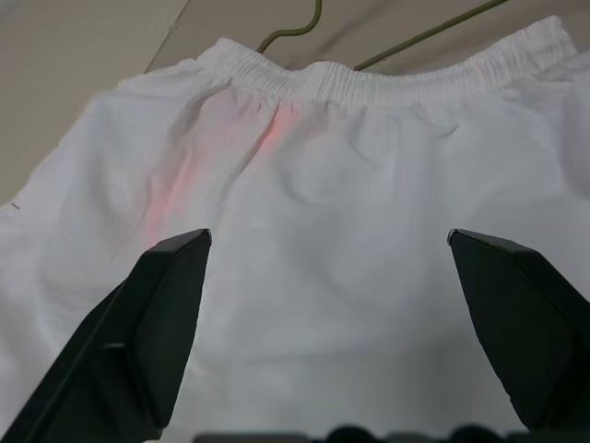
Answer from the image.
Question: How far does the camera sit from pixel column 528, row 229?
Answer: Its depth is about 14.5cm.

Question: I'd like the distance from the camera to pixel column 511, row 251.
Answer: About 7.8cm from the camera.

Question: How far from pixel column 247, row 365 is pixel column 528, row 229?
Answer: 12.7cm or so.

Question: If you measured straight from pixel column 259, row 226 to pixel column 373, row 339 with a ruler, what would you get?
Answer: It comes to 7.6cm.

